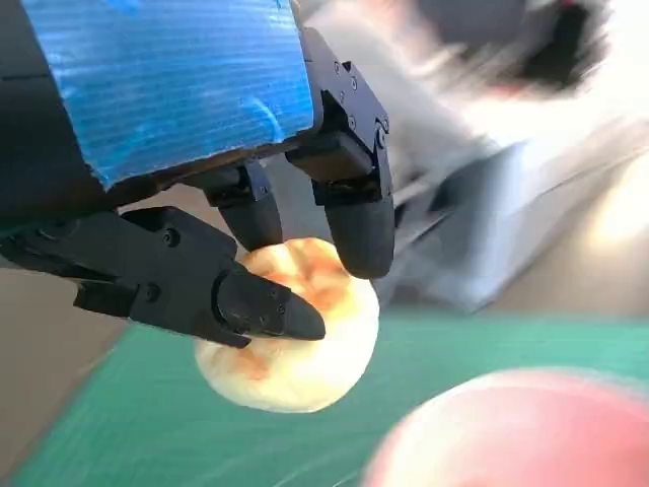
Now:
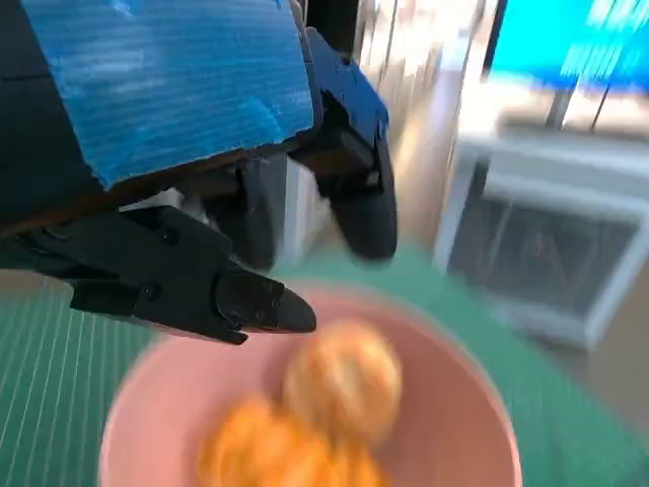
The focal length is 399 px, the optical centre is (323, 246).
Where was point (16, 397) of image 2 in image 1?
[213, 459]
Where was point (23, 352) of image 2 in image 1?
[222, 412]
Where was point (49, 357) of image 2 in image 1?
[242, 423]
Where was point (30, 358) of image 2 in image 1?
[227, 420]
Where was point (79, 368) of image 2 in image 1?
[267, 443]
